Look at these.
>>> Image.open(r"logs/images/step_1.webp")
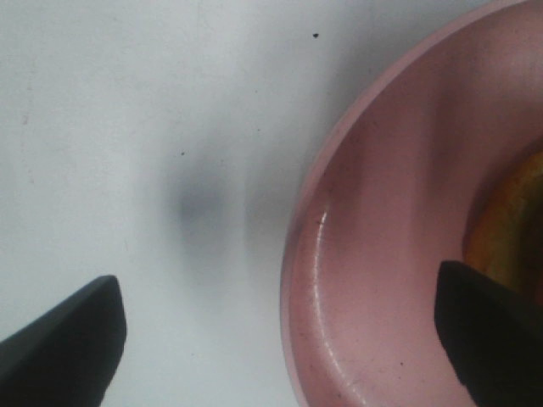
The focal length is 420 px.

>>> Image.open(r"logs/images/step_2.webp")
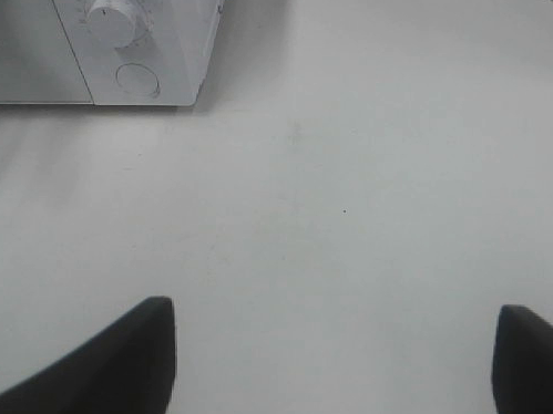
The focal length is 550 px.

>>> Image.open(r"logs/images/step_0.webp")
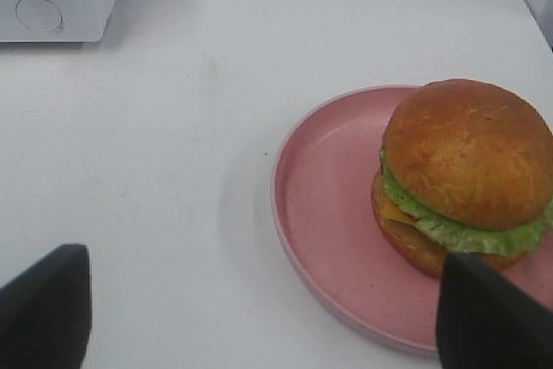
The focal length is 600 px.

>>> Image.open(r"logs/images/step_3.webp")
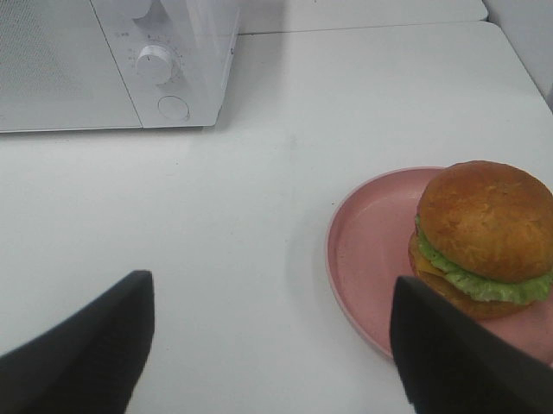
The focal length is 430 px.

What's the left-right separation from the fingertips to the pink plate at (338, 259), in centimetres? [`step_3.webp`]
6.2 cm to the right

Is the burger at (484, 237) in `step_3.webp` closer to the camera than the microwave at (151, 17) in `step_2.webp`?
yes

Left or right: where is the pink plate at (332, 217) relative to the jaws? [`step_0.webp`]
right

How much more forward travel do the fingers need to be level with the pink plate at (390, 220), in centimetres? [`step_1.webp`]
4.6 cm

